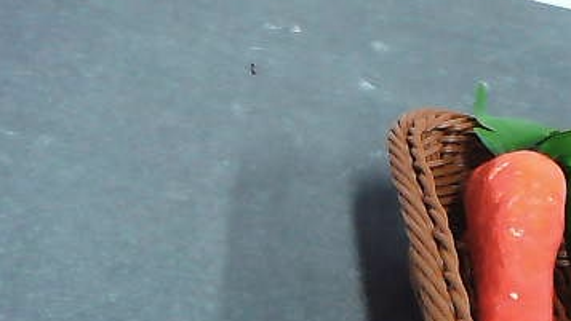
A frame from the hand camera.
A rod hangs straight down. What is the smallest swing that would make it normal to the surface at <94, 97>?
0 deg.
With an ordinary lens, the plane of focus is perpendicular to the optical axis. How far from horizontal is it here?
58 deg.
